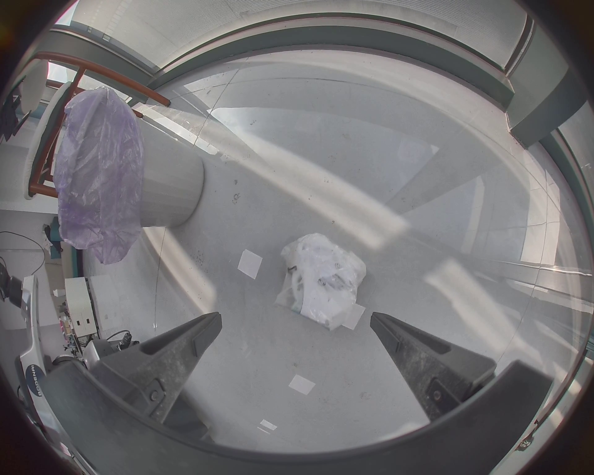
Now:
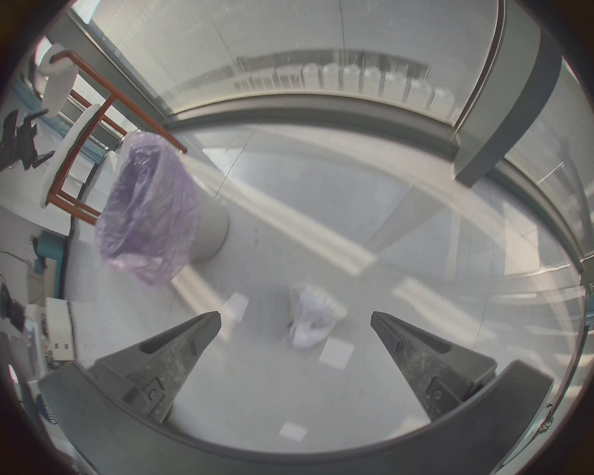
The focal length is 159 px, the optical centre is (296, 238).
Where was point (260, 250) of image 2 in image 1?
[241, 209]
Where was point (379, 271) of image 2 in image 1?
[405, 246]
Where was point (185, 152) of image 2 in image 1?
[168, 105]
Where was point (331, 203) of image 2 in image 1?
[340, 141]
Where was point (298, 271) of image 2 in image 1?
[288, 238]
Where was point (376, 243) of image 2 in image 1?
[405, 203]
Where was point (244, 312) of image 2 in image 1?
[224, 287]
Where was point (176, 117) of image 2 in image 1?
[162, 72]
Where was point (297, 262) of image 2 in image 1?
[288, 225]
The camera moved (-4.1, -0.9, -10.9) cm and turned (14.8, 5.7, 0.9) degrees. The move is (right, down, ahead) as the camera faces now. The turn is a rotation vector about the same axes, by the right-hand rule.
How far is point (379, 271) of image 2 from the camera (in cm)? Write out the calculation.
Match in image 1: (405, 246)
Lens distortion: too large to triangulate
Depth ≈ 31.8 cm
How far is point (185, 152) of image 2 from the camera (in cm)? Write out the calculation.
Match in image 1: (168, 105)
Lens distortion: too large to triangulate
Depth ≈ 56.3 cm
